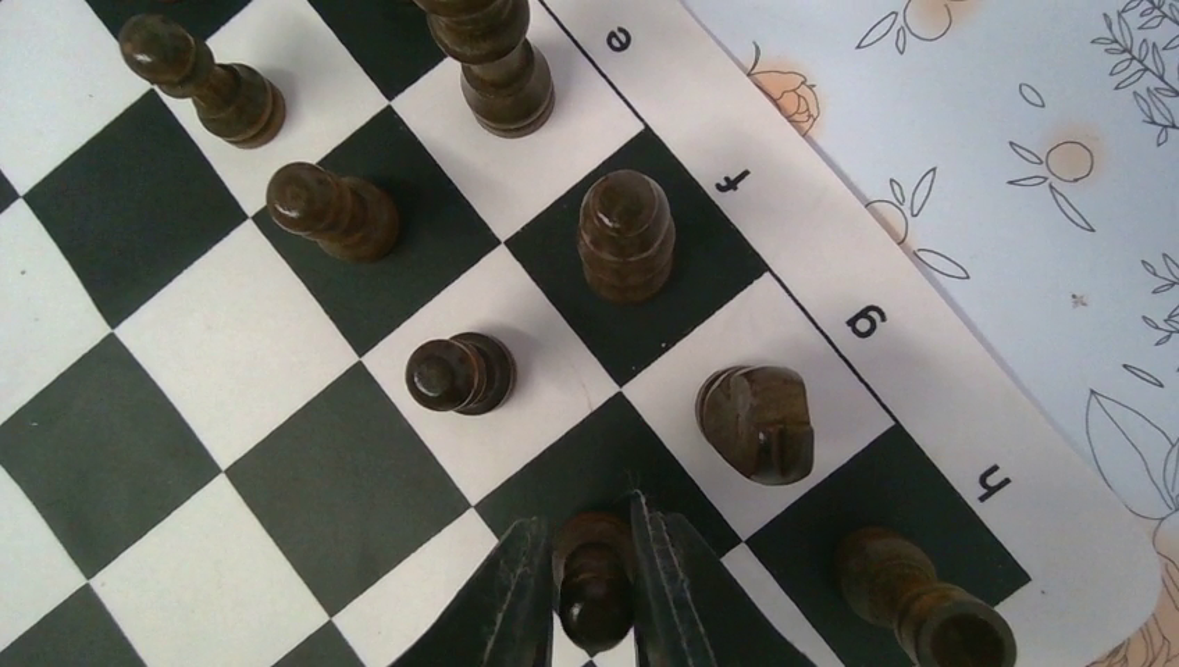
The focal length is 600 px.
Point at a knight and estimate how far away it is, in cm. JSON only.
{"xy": [755, 421], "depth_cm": 7.9}
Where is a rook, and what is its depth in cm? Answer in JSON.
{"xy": [925, 605], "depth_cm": 8.5}
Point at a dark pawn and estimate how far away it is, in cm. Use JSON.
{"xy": [595, 584], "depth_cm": 8.8}
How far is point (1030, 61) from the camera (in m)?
0.11
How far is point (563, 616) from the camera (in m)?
0.09
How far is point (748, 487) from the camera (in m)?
0.11
